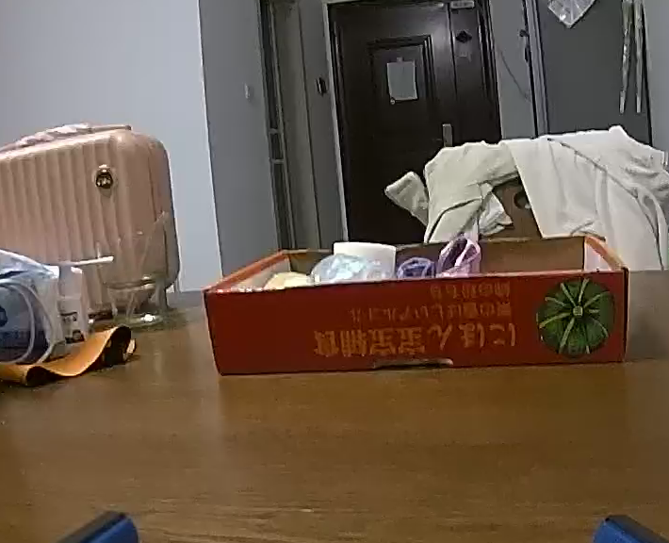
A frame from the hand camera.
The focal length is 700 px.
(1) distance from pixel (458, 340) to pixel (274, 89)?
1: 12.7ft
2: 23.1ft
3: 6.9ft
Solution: 1
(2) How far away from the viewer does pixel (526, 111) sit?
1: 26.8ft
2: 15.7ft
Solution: 2
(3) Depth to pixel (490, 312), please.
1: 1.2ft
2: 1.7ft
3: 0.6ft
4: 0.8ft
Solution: 2
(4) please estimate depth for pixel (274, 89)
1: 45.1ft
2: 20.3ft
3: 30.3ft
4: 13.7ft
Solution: 4
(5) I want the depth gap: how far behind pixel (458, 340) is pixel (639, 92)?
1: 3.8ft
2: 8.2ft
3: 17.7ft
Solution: 2
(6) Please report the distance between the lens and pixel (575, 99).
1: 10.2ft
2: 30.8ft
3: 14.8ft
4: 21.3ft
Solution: 1
